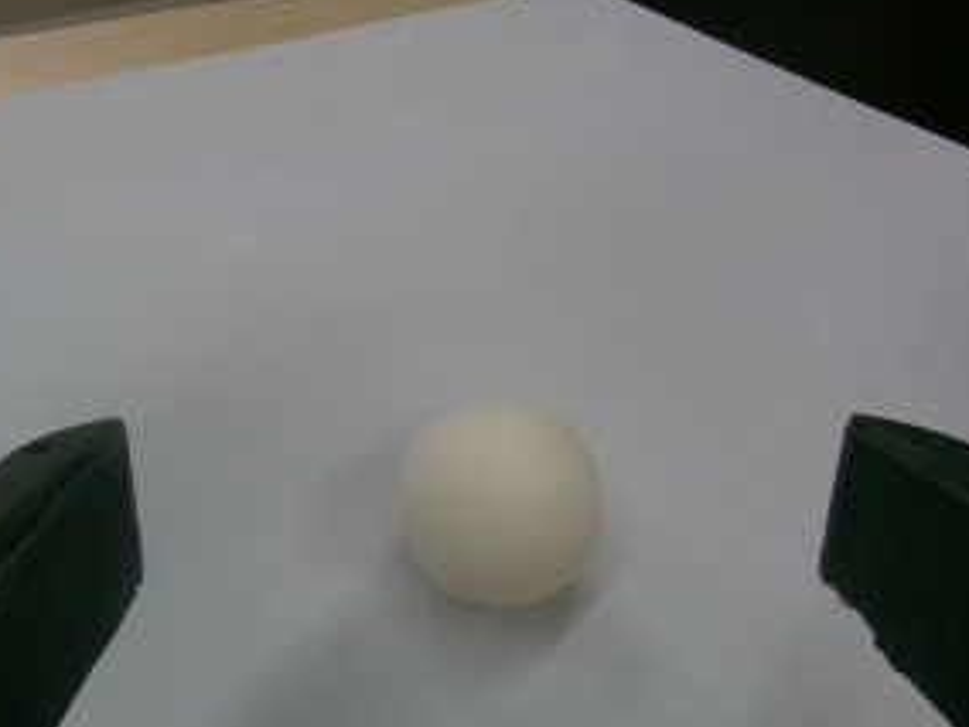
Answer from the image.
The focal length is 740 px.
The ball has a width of 4 cm.
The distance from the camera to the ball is 13 cm.
